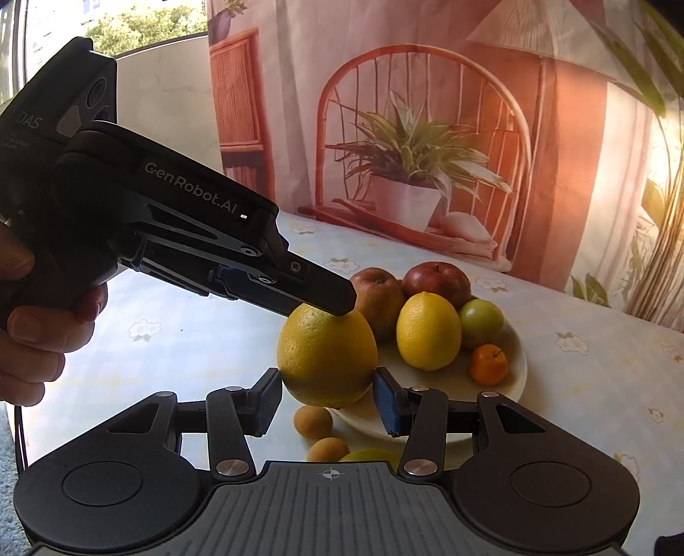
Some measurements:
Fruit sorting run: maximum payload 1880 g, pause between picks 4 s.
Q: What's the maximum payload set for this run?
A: The maximum payload is 1880 g.
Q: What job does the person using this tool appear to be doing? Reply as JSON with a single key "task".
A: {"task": "picking up or placing fruit at a plate on a table"}
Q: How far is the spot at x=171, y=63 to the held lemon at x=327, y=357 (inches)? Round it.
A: 41 inches.
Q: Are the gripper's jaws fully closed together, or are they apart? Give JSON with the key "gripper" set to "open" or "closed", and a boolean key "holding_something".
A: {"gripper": "open", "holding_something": true}
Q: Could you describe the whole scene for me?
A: A hand-held black gripper is at work over a table with a pale, patterned cloth, where a plate holds several fruits and a few small round ones lie beside it. Behind the table hangs a fabric backdrop printed with a chair, a potted plant and a lamp. A window with greenery outside is at the upper left, and tall leafy stems stand on the right.
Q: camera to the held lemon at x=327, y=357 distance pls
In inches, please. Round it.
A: 5 inches.
